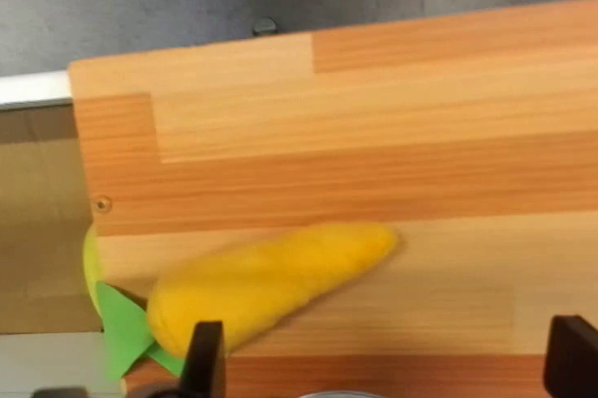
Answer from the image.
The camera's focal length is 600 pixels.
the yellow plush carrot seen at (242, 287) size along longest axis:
10.7 cm
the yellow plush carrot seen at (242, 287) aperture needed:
3.1 cm
